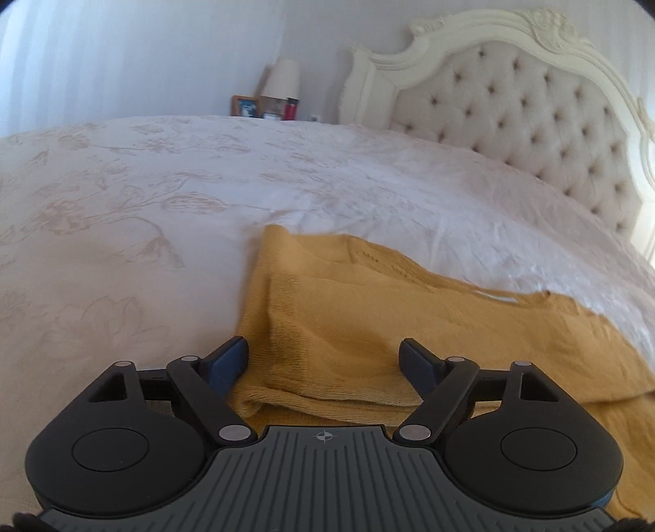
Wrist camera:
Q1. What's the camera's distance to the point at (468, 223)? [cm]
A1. Roughly 43.6 centimetres

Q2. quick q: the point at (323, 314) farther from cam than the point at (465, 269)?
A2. No

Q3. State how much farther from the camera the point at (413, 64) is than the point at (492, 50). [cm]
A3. Roughly 21.3 centimetres

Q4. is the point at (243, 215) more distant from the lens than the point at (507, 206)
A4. No

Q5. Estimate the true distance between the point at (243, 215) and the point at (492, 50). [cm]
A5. Roughly 135.0 centimetres

